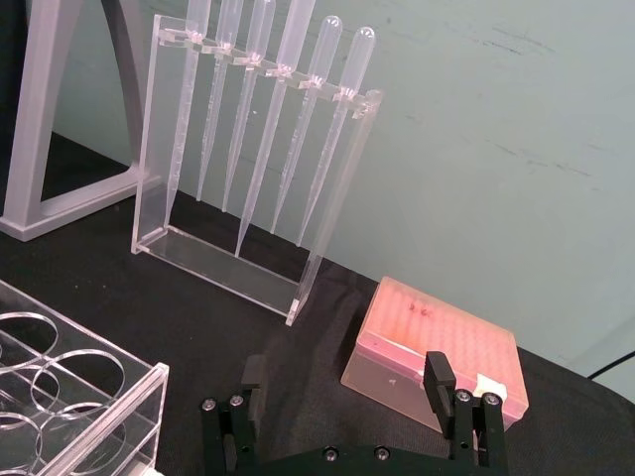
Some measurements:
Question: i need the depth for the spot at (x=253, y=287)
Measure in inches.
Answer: 13.5 inches

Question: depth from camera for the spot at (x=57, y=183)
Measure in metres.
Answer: 0.407 metres

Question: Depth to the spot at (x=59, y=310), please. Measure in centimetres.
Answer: 26.6 centimetres

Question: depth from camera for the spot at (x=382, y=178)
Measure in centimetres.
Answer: 66.4 centimetres

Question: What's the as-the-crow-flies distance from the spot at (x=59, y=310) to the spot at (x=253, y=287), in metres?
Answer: 0.144 metres

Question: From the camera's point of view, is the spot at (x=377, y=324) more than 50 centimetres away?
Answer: no

